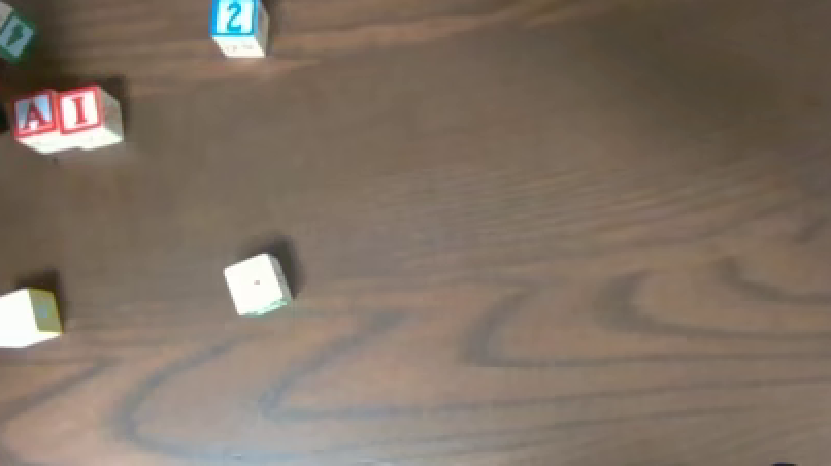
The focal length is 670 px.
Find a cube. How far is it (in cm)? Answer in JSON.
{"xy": [238, 7], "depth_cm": 44.0}
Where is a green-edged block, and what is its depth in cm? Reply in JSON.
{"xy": [17, 36], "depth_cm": 46.5}
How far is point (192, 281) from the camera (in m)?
0.449
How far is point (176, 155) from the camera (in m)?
0.461
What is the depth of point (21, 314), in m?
0.421
